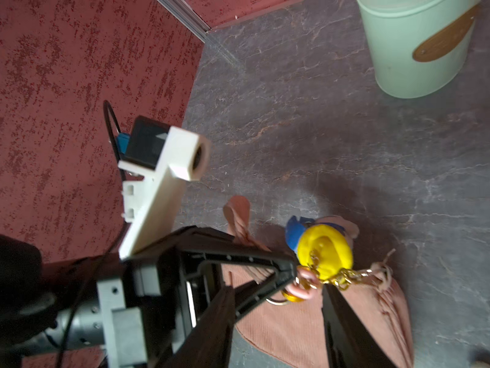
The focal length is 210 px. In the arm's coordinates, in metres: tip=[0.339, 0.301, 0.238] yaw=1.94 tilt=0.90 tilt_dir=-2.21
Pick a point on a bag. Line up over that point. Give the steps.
Bag: pixel (303, 322)
Where the gripper would land: (351, 268)
Gap right in the image ≈ -0.091 m
Gap up in the image ≈ -0.078 m
Image right, in the arm's axes = (cos(yaw), sin(yaw)) = (cos(1.94), sin(1.94)) = (-0.361, 0.933)
Image up, in the arm's axes = (-sin(yaw), cos(yaw)) = (-0.933, -0.361)
Move = gap right × image right + gap up × image up = -0.091 × (-0.361, 0.933) + (-0.078) × (-0.933, -0.361) = (0.106, -0.057) m
New position = tip + move = (0.339, 0.301) + (0.106, -0.057) = (0.445, 0.244) m
Length of the move = √(0.106² + (-0.057)²) = 0.120 m
Lined up already (within 0.02 m)? 0.120 ≥ 0.02, so no
